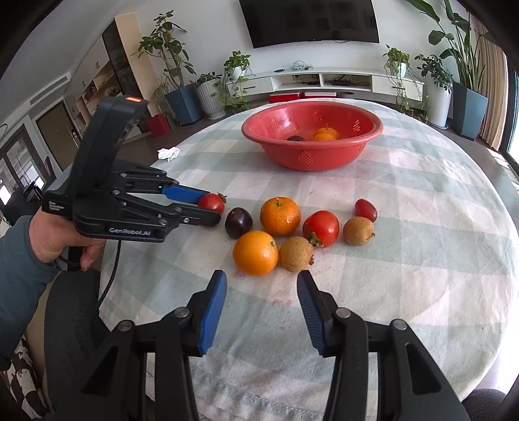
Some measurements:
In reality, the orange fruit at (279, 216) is 4 cm wide.
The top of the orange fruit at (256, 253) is 3 cm above the work surface.
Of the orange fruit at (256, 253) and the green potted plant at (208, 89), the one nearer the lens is the orange fruit.
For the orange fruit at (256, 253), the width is 4 cm.
